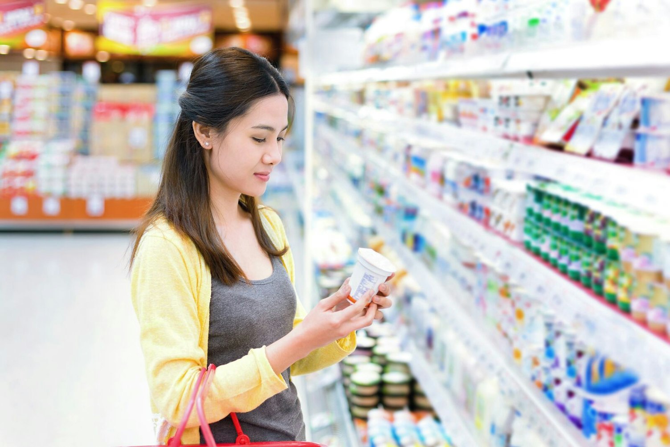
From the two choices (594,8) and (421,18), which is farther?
(421,18)

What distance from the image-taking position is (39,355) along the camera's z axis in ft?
14.6

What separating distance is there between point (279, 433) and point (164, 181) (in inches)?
23.2

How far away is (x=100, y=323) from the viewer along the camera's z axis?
5.12 metres

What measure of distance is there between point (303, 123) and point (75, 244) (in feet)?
11.7

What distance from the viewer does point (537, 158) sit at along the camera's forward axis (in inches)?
62.2

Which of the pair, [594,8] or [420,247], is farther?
[420,247]

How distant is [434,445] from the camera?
2607 millimetres

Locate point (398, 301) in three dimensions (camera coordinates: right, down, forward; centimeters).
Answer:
(33, 40, 360)

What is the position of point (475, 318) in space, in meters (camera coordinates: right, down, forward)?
(0.45, 0.30, 2.21)

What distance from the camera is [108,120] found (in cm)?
877

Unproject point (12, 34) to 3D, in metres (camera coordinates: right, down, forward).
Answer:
(-4.31, -2.52, 9.33)

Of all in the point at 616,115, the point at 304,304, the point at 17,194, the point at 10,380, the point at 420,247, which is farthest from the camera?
the point at 17,194

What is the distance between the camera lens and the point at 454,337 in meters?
2.68

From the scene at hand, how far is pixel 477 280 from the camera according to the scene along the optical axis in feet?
7.63

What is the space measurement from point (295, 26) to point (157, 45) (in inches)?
133

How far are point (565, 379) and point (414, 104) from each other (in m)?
1.83

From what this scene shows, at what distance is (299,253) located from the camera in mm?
7246

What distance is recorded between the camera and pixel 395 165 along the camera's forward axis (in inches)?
144

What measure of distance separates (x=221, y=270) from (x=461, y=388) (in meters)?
1.31

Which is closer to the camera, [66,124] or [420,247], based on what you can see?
[420,247]

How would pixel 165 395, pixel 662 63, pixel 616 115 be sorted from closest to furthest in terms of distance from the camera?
pixel 662 63, pixel 165 395, pixel 616 115

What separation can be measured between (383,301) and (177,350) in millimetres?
386
